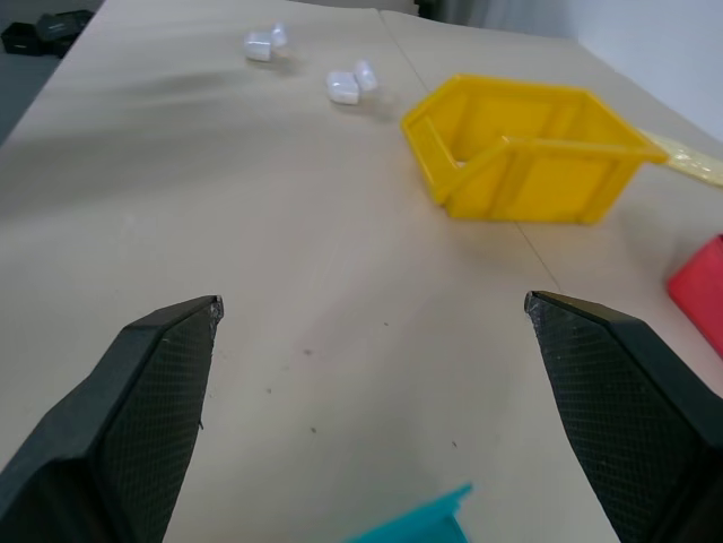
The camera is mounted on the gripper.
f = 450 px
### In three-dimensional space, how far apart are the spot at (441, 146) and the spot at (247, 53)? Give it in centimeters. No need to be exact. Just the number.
30

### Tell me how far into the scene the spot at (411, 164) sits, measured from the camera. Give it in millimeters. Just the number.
420

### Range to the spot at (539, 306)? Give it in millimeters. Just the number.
99

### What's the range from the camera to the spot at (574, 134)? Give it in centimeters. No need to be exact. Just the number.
44

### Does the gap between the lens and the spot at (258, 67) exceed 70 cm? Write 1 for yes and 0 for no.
0

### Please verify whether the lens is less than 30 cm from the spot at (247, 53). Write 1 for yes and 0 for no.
0

